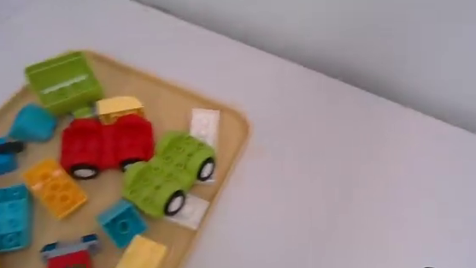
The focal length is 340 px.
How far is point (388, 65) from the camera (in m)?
0.456
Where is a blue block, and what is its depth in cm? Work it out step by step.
Location: (120, 221)
Endpoints: (111, 208), (133, 236)
Apparent size = sqrt((133 - 111)^2 + (236 - 208)^2) = 36 px
True size ≈ 3.3 cm
Depth = focal length * true size / apparent size = 340 * 3.3 / 36 = 31.2 cm
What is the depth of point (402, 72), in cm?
45.4
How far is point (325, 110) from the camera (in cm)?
44.3
